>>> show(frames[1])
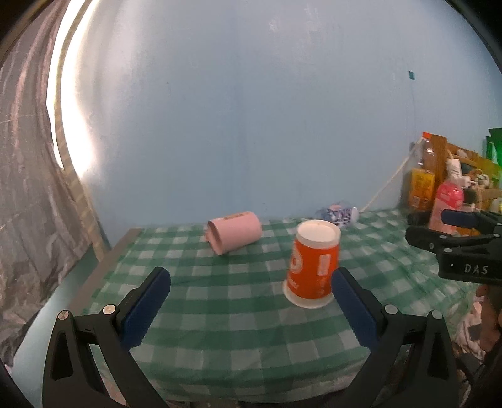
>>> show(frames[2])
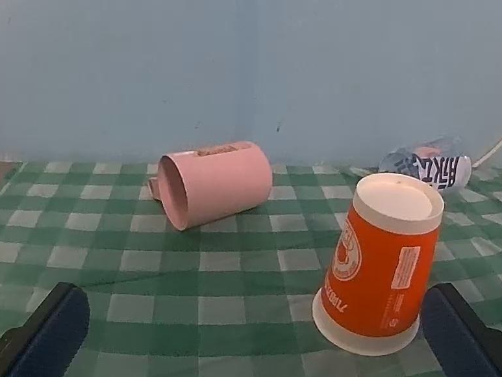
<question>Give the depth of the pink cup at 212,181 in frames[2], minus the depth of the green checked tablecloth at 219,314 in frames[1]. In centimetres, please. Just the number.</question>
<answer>11.1</answer>
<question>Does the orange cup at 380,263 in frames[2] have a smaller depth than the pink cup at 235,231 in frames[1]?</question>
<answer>Yes</answer>
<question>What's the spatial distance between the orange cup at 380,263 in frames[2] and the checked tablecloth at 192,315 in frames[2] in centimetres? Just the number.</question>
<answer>14.5</answer>
